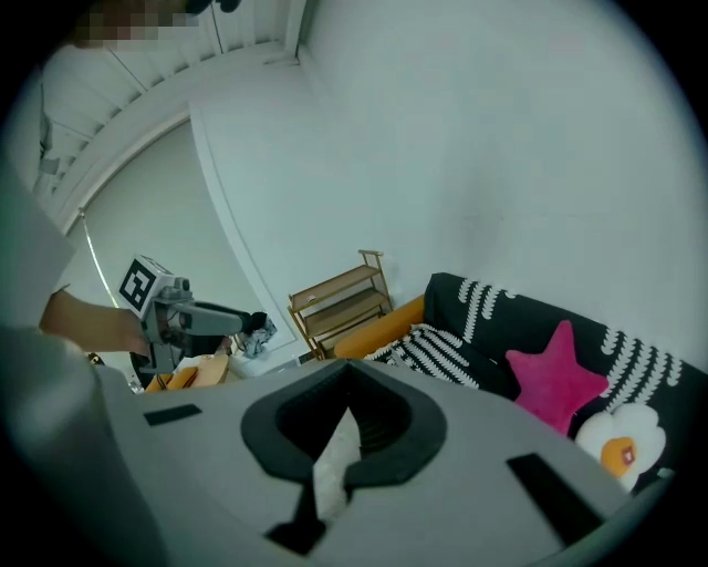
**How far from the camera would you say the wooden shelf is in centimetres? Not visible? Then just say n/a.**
144.7

